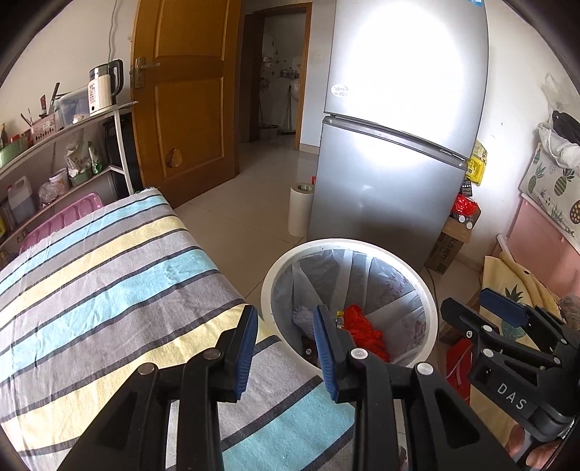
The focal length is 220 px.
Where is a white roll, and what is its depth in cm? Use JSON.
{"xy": [301, 210], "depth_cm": 101.6}
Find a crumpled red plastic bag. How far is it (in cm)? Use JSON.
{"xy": [363, 328], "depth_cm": 32.5}
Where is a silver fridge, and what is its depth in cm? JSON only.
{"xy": [392, 145], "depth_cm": 53.2}
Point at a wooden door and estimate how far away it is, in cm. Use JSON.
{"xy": [189, 101], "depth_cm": 98.3}
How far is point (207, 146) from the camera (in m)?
1.280
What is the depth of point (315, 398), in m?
0.139
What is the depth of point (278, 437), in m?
0.114
